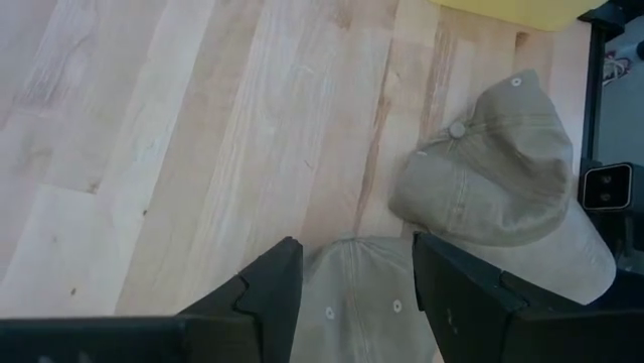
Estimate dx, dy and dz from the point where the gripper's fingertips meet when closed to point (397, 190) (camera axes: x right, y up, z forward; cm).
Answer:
(5.6, 1.5, 18.2)

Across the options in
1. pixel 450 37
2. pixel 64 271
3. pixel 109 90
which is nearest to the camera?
pixel 64 271

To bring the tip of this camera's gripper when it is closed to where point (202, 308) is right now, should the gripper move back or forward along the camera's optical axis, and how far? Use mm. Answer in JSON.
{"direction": "back", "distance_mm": 48}

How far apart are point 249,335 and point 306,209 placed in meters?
0.254

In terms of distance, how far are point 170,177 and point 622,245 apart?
1.409 feet

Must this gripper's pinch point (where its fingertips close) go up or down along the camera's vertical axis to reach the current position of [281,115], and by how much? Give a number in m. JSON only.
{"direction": "up", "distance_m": 0.088}

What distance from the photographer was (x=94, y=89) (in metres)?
0.304

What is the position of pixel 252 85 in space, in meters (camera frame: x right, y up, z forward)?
(-0.072, 0.099, 0.324)

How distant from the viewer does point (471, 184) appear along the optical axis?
0.277m

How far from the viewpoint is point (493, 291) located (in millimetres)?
65

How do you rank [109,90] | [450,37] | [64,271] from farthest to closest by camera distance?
[450,37] → [109,90] → [64,271]

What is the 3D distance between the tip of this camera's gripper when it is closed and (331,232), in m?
0.200

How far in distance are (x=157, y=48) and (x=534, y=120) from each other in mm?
364

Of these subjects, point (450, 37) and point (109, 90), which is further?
point (450, 37)

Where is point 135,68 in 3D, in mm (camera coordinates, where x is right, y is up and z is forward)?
(-183, 113, 312)

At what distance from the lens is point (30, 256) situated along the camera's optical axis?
27.4 cm

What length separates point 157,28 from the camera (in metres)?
0.322

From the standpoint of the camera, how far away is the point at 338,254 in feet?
0.862

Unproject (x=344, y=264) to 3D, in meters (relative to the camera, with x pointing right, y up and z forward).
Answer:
(0.016, -0.064, 0.261)

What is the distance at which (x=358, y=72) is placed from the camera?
34.1 centimetres

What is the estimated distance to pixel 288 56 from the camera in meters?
0.334

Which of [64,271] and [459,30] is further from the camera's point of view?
[459,30]

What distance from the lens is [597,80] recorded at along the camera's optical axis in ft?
1.236

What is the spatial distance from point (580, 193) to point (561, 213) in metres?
0.094

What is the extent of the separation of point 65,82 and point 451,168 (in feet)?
1.189

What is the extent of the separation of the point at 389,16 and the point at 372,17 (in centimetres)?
2.0
